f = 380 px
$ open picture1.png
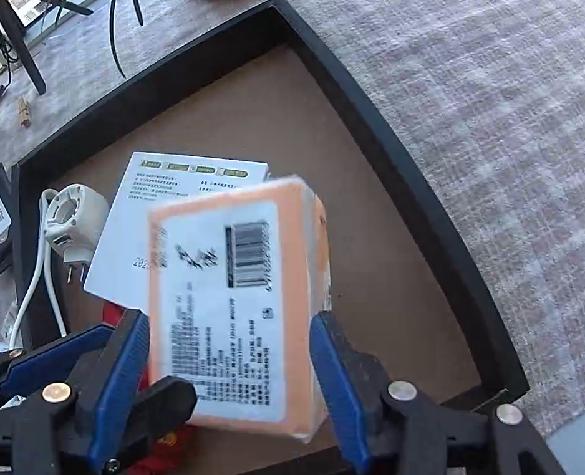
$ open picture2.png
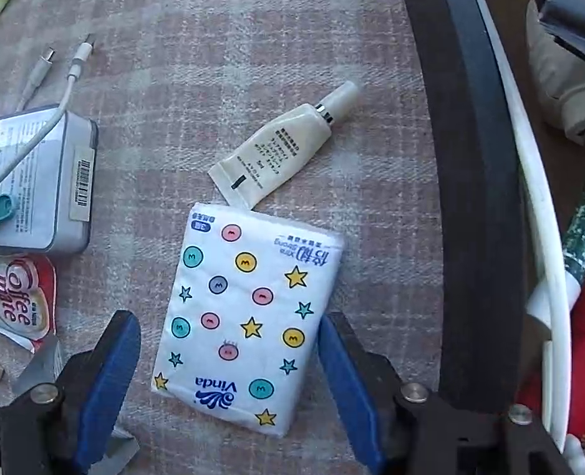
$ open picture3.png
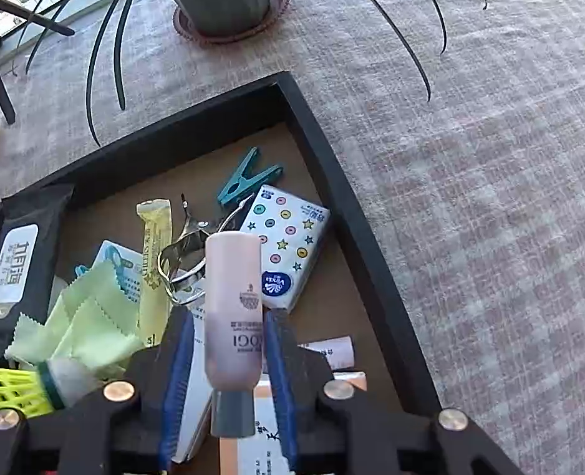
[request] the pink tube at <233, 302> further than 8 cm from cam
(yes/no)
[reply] Yes
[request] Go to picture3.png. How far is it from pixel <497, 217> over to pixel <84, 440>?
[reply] Around 29.8 cm
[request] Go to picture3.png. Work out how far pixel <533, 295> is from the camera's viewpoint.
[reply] Around 25.0 cm
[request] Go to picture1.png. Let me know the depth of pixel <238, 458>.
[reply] Around 23.6 cm
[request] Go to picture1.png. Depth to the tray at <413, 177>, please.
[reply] Around 21.9 cm
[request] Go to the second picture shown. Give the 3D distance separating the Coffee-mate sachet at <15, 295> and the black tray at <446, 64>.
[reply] Around 21.1 cm
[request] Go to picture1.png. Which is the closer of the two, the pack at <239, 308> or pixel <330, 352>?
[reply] Pixel <330, 352>
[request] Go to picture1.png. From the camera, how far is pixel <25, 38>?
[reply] Around 46.5 cm
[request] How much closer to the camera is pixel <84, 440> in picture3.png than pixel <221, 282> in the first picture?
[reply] 11.6 cm
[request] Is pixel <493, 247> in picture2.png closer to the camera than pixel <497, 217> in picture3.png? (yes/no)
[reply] Yes
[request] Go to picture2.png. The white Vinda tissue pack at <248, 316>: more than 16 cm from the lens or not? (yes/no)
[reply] No
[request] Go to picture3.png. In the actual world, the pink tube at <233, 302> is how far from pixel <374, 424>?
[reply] Around 6.1 cm
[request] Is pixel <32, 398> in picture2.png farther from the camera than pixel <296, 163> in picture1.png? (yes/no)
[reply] No
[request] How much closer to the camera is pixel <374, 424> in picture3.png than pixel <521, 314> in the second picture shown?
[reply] 2.0 cm
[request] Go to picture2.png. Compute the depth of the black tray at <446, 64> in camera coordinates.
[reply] Around 11.6 cm
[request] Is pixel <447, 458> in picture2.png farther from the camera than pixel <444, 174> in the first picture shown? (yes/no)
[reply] No
